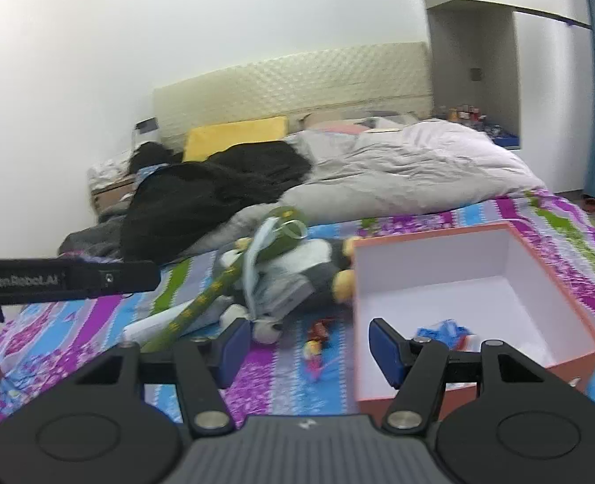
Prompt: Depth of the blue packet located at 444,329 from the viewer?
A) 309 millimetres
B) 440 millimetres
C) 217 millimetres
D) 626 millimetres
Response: B)

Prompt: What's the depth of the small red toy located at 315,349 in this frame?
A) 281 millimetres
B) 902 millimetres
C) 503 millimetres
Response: C)

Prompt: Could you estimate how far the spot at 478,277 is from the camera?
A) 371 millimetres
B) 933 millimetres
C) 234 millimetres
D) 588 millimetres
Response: D)

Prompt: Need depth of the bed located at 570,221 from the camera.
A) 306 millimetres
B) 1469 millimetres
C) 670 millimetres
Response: C)

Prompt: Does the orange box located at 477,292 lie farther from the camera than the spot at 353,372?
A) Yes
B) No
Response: A)

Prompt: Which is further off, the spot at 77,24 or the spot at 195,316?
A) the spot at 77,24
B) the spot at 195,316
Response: A)

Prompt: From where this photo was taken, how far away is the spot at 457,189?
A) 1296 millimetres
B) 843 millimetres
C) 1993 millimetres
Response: B)

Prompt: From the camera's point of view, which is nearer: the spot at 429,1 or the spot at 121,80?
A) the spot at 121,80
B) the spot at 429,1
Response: B)

